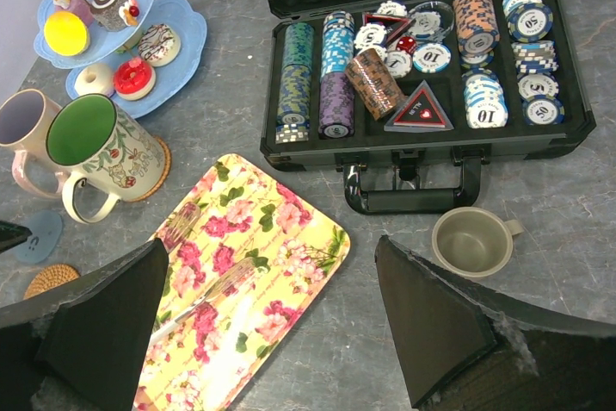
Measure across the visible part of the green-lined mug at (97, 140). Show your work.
Physical span ≈ 14.4 cm
Endpoints: (76, 98), (128, 201)
Apparent span = √((128 − 76)² + (201 − 98)²) = 115 px
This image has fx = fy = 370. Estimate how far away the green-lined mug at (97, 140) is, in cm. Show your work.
Depth = focal length × physical span / apparent span = 370 × 14.4 / 115 = 46.3 cm
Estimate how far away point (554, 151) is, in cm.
37.2
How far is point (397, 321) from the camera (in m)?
0.12
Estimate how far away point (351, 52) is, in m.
0.44
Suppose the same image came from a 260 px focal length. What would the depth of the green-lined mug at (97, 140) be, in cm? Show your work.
Depth = focal length × physical span / apparent span = 260 × 14.4 / 115 = 32.6 cm
